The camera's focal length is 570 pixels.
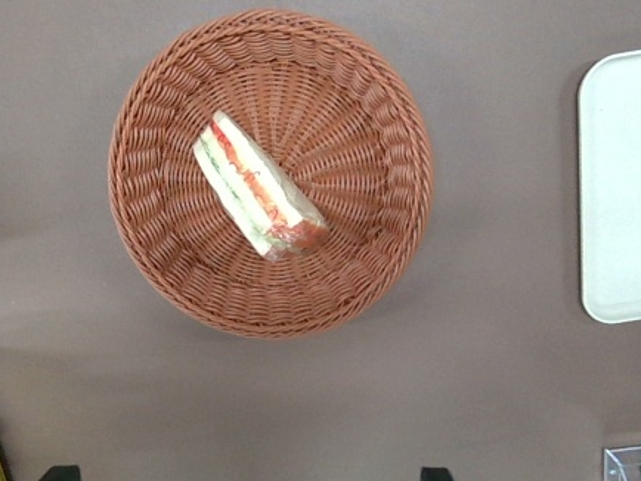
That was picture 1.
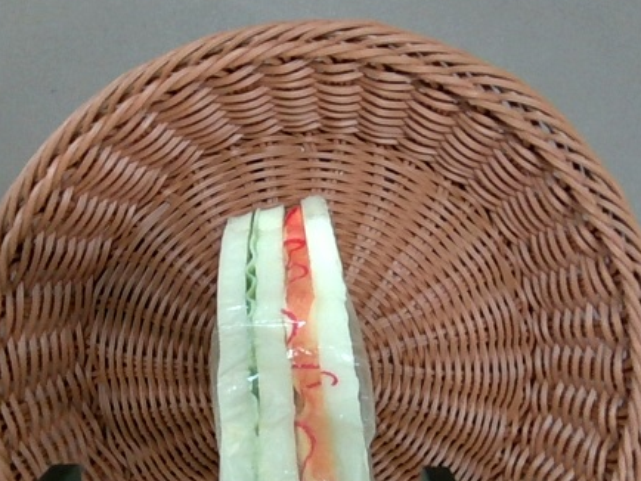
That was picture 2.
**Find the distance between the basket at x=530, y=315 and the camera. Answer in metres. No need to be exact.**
0.28m

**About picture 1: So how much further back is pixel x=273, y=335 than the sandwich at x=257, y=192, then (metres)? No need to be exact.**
0.08m

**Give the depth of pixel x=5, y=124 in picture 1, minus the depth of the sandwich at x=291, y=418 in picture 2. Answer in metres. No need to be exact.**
0.37m

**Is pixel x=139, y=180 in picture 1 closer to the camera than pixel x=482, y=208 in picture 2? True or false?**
false

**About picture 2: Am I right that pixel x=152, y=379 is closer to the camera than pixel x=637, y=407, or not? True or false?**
false

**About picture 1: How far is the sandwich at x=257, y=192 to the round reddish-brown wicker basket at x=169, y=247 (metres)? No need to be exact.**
0.14m

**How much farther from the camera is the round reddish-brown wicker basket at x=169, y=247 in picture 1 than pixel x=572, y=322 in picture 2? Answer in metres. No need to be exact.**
0.30m

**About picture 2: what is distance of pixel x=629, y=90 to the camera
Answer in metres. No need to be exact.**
0.29m

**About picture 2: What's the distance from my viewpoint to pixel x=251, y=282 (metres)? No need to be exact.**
0.22m

